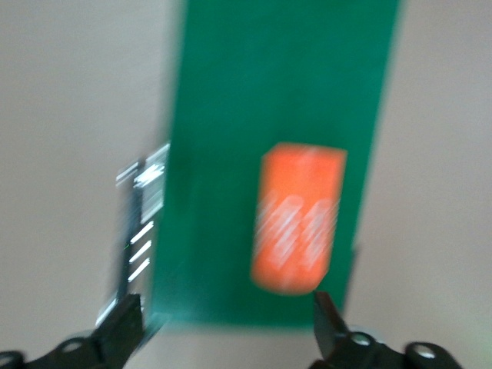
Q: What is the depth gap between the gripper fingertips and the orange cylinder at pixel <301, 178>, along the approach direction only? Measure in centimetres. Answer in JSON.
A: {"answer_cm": 3.8}
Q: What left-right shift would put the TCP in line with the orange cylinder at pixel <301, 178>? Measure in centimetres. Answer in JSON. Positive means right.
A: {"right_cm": 4.5}
